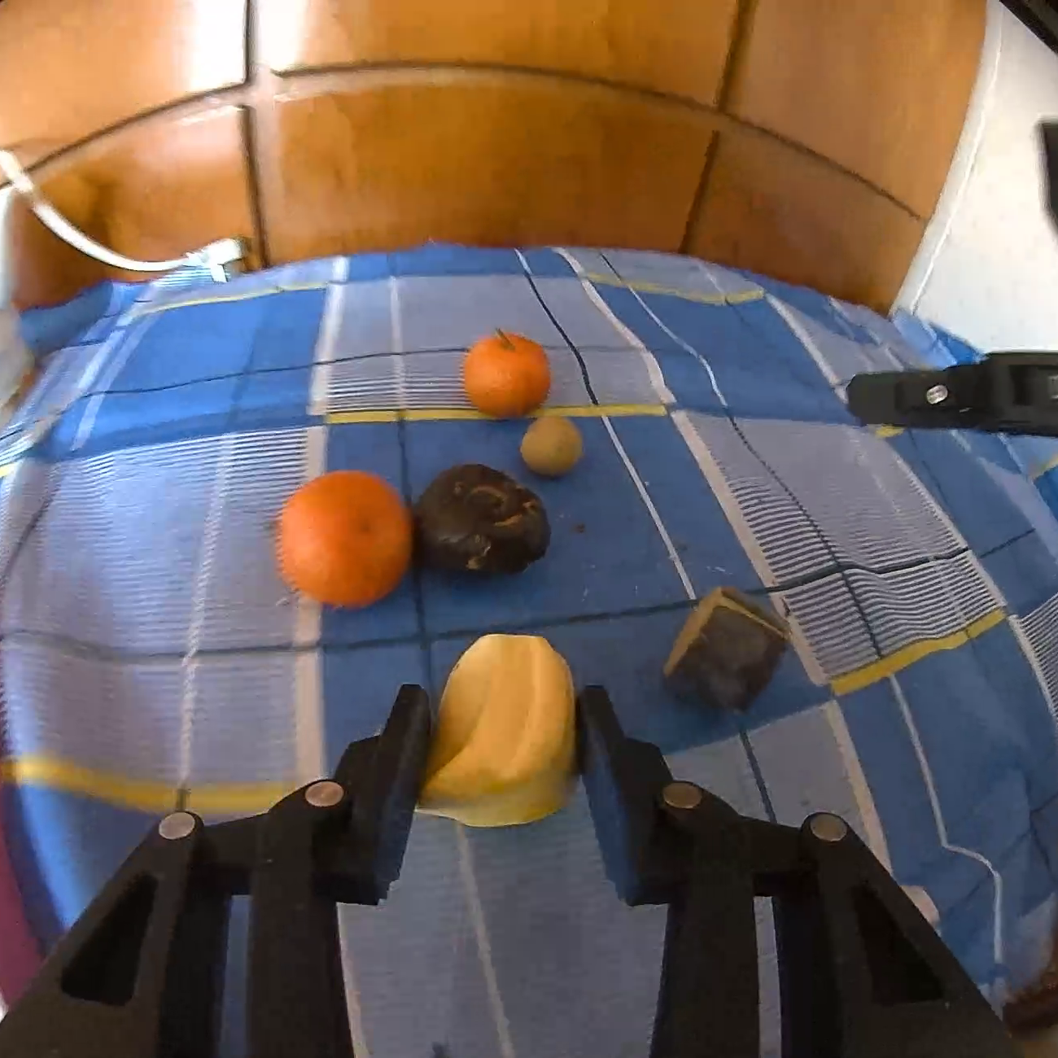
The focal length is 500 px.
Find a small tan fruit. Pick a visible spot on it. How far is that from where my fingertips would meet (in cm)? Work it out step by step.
Where the fingertips would meet: pixel (499, 697), depth ≈ 13.1 cm
Small tan fruit: pixel (551, 446), depth ≈ 19.1 cm
Forward = object depth − fingertip depth = 19.1 − 13.1 = 6.0 cm
Right of the fingertips ≈ 2.0 cm
Down from the fingertips ≈ -8.2 cm
Distance = √(forward² + right² + down²) = √(6.0² + 2.0² + (-8.2)²) = 10.4 cm
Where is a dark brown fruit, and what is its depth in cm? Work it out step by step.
Position in the image: (478, 523)
Edge pixels: (415, 518), (546, 518)
Apparent size = 546 − 415 = 131 px
Actual size ≈ 4.2 cm
Depth = focal length × actual size ÷ apparent size = 500 × 4.2 ÷ 131 = 16.0 cm
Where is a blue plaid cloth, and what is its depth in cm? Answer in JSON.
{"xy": [899, 674], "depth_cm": 15.7}
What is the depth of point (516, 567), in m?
0.160
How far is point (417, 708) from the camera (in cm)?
10.1
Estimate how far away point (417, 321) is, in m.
0.262
